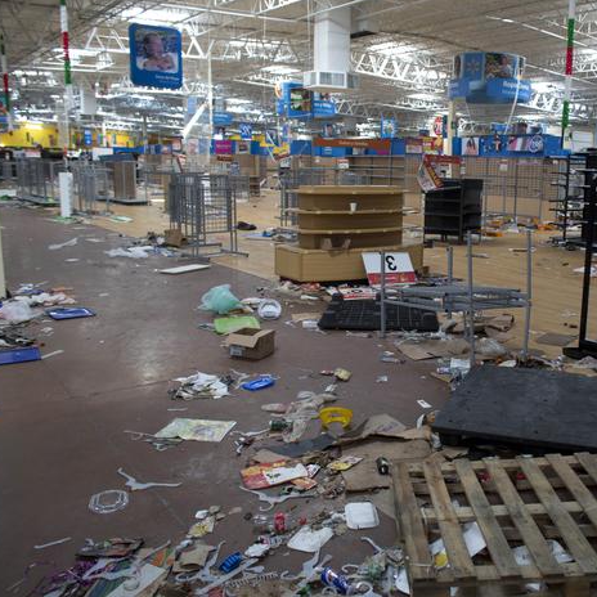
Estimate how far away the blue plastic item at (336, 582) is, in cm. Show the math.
Edge pixels: (320, 572), (349, 591)
Real size: about 14.5 cm
Size in the image = sqrt((349 - 320)^2 + (591 - 572)^2) = 35 px
Focal length: about 630 px
Depth = focal length * real size / size in the image = 630 * 14.5 / 35 = 261.0 cm
